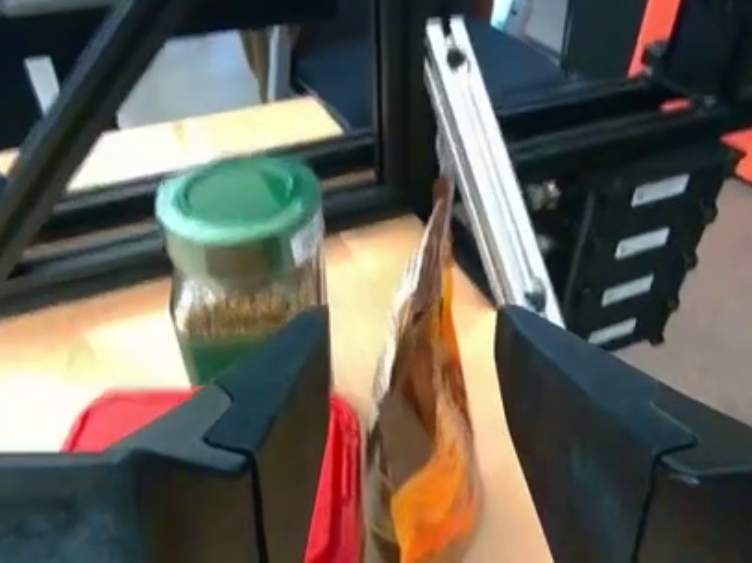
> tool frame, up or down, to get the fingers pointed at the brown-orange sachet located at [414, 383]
down
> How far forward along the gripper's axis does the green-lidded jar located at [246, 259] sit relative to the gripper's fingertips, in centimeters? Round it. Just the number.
5
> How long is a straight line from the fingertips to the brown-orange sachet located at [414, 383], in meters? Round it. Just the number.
0.03
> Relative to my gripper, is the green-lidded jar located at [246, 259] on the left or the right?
left
